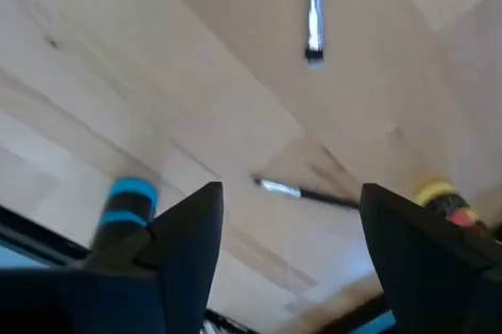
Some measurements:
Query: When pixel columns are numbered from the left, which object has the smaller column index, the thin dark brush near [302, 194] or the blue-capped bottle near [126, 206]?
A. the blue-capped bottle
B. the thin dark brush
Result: A.
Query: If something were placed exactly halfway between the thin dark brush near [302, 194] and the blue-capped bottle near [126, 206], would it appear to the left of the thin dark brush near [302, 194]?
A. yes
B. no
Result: A.
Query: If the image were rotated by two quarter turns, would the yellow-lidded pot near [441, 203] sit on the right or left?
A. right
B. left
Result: B.
